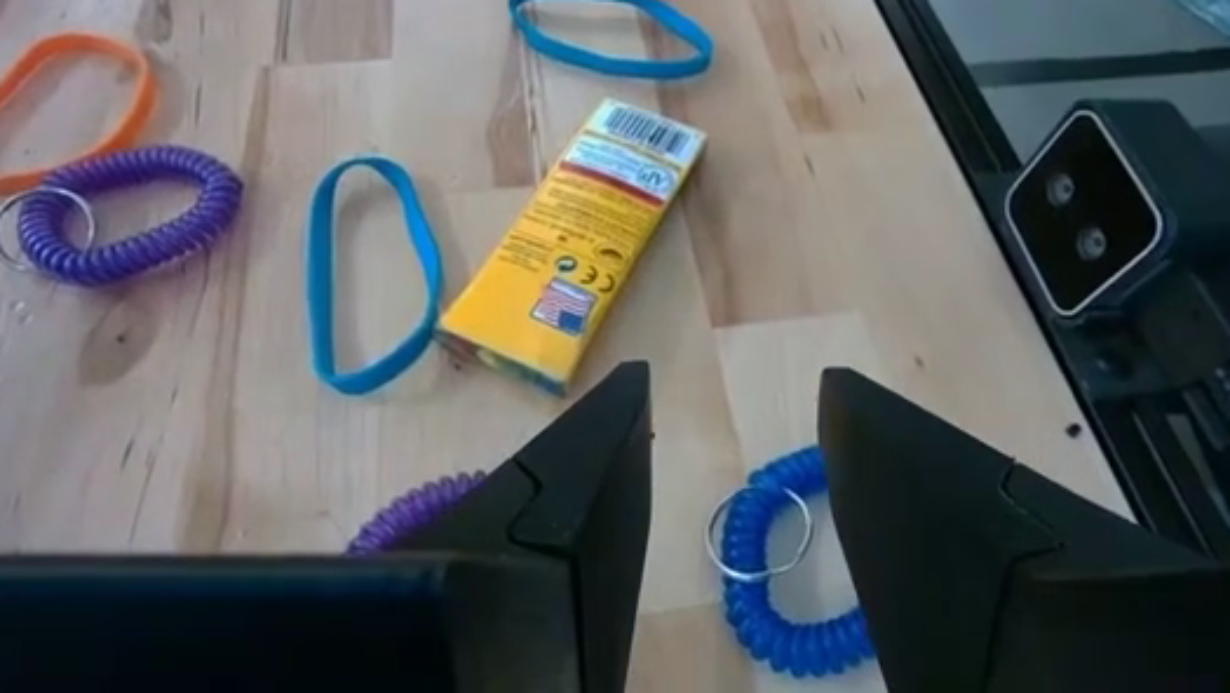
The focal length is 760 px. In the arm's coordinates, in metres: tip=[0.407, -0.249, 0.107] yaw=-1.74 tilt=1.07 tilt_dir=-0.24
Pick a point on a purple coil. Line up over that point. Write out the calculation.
Purple coil: pixel (99, 266)
Where the gripper would land: (664, 596)
Gap right in the picture ~ -0.152 m
Gap up in the picture ~ 0.075 m
Picture right, in the arm's axes = (cos(yaw), sin(yaw)) = (cos(-1.74), sin(-1.74)) = (-0.168, -0.986)
Picture up, in the arm's axes = (-sin(yaw), cos(yaw)) = (0.986, -0.168)
Move = gap right * picture right + gap up * picture up = -0.152 * (-0.168, -0.986) + 0.075 * (0.986, -0.168) = (0.099, 0.137) m
Goal = tip + move = (0.407, -0.249) + (0.099, 0.137) = (0.506, -0.112) m
Length of the move = sqrt(0.099**2 + 0.137**2) = 0.169 m
Lined up already (within 0.02 m)? 0.169 >= 0.02, so no
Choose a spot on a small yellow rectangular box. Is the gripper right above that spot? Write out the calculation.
Small yellow rectangular box: pixel (522, 320)
Where the gripper would land: (664, 596)
Gap right in the picture ~ -0.039 m
Gap up in the picture ~ 0.060 m
Picture right, in the arm's axes = (cos(yaw), sin(yaw)) = (cos(-1.74), sin(-1.74)) = (-0.168, -0.986)
Picture up, in the arm's axes = (-sin(yaw), cos(yaw)) = (0.986, -0.168)
Move = gap right * picture right + gap up * picture up = -0.039 * (-0.168, -0.986) + 0.060 * (0.986, -0.168) = (0.066, 0.028) m
Goal = tip + move = (0.407, -0.249) + (0.066, 0.028) = (0.473, -0.221) m
Length of the move = sqrt(0.066**2 + 0.028**2) = 0.072 m
Lined up (within 0.02 m)? 0.072 >= 0.02, so no
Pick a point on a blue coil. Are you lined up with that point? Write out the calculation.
Blue coil: pixel (813, 649)
Where the gripper would land: (664, 596)
Gap right in the picture ~ 0.030 m
Gap up in the picture ~ -0.012 m
Picture right, in the arm's axes = (cos(yaw), sin(yaw)) = (cos(-1.74), sin(-1.74)) = (-0.168, -0.986)
Picture up, in the arm's axes = (-sin(yaw), cos(yaw)) = (0.986, -0.168)
Move = gap right * picture right + gap up * picture up = 0.030 * (-0.168, -0.986) + (-0.012) * (0.986, -0.168) = (-0.017, -0.028) m
Goal = tip + move = (0.407, -0.249) + (-0.017, -0.028) = (0.390, -0.277) m
Length of the move = sqrt((-0.017)**2 + (-0.028)**2) = 0.033 m
Lined up (within 0.02 m)? 0.033 >= 0.02, so no
